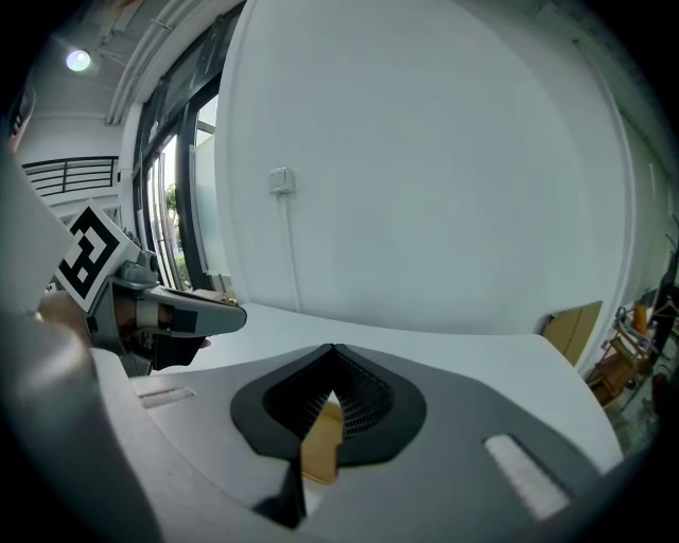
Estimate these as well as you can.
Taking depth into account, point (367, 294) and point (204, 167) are 165 cm apart.
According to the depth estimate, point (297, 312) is 66 cm from the camera.
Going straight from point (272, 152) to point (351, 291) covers 60 cm.
